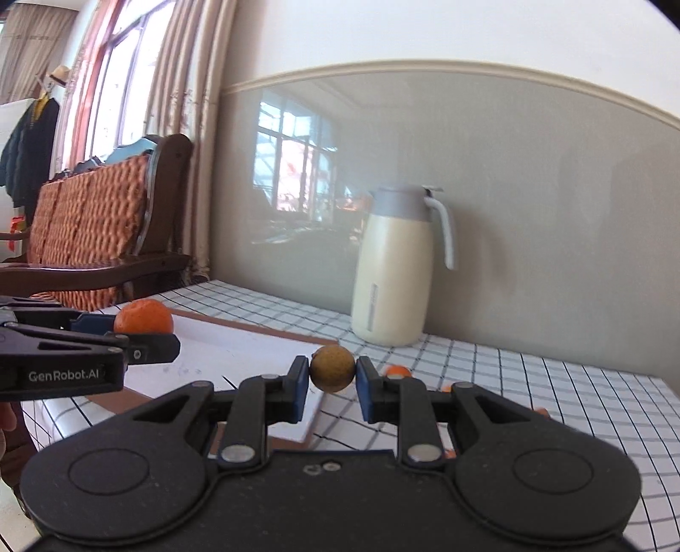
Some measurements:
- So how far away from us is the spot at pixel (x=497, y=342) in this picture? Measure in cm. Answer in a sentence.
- The spot at pixel (x=497, y=342) lies at roughly 57.6cm from the camera.
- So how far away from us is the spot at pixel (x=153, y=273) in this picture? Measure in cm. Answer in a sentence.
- The spot at pixel (x=153, y=273) lies at roughly 73.3cm from the camera.
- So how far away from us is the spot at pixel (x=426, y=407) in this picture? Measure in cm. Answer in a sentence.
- The spot at pixel (x=426, y=407) lies at roughly 7.7cm from the camera.
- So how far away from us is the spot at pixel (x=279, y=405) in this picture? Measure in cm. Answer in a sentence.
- The spot at pixel (x=279, y=405) lies at roughly 9.1cm from the camera.
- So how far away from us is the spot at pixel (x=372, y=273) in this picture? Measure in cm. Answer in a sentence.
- The spot at pixel (x=372, y=273) lies at roughly 52.3cm from the camera.
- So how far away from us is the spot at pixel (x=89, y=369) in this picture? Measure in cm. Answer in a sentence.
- The spot at pixel (x=89, y=369) lies at roughly 10.0cm from the camera.
